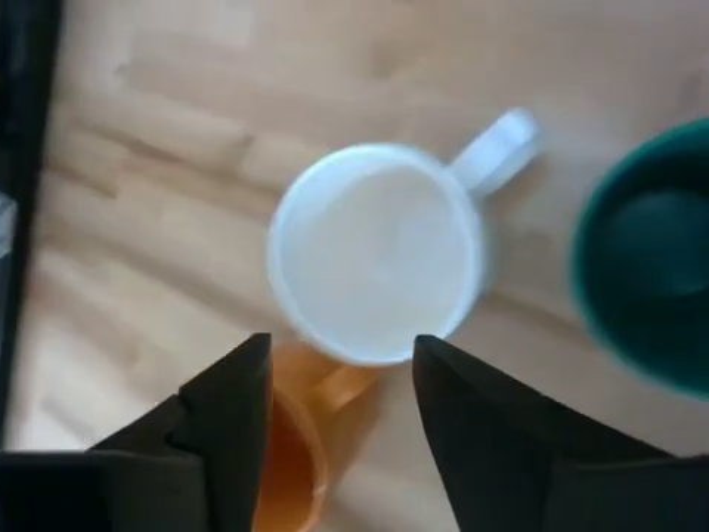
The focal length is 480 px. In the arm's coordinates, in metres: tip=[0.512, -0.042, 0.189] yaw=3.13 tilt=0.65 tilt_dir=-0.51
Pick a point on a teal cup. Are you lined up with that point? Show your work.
Teal cup: at (672, 234)
Where the gripper would land if lowered straight down: (454, 309)
Error right in the image ≈ 0.071 m
Error up in the image ≈ 0.028 m
Image right, in the arm's axes = (cos(yaw), sin(yaw)) = (cos(3.13), sin(3.13)) = (-1.000, 0.012)
Image up, in the arm's axes = (-sin(yaw), cos(yaw)) = (-0.012, -1.000)
Move = error right * image right + error up * image up = 0.071 * (-1.000, 0.012) + 0.028 * (-0.012, -1.000) = (-0.071, -0.027) m
Goal = tip + move = (0.512, -0.042) + (-0.071, -0.027) = (0.441, -0.069) m
Length of the move = sqrt((-0.071)^2 + (-0.027)^2) = 0.076 m
Lined up (within 0.02 m)? 0.076 >= 0.02, so no
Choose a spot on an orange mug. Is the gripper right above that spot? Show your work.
Orange mug: at (324, 398)
Where the gripper would land if lowered straight down: (454, 309)
Error right in the image ≈ -0.056 m
Error up in the image ≈ -0.044 m
Image right, in the arm's axes = (cos(yaw), sin(yaw)) = (cos(3.13), sin(3.13)) = (-1.000, 0.012)
Image up, in the arm's axes = (-sin(yaw), cos(yaw)) = (-0.012, -1.000)
Move = error right * image right + error up * image up = -0.056 * (-1.000, 0.012) + (-0.044) * (-0.012, -1.000) = (0.057, 0.043) m
Goal = tip + move = (0.512, -0.042) + (0.057, 0.043) = (0.569, 0.001) m
Length of the move = sqrt(0.057^2 + 0.043^2) = 0.071 m
Lined up (within 0.02 m)? 0.071 >= 0.02, so no
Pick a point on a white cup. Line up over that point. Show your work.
White cup: at (337, 226)
Where the gripper would land if lowered straight down: (454, 309)
Error right in the image ≈ -0.054 m
Error up in the image ≈ 0.032 m
Image right, in the arm's axes = (cos(yaw), sin(yaw)) = (cos(3.13), sin(3.13)) = (-1.000, 0.012)
Image up, in the arm's axes = (-sin(yaw), cos(yaw)) = (-0.012, -1.000)
Move = error right * image right + error up * image up = -0.054 * (-1.000, 0.012) + 0.032 * (-0.012, -1.000) = (0.054, -0.033) m
Goal = tip + move = (0.512, -0.042) + (0.054, -0.033) = (0.566, -0.075) m
Length of the move = sqrt(0.054^2 + (-0.033)^2) = 0.063 m
Already lined up (within 0.02 m)? 0.063 >= 0.02, so no
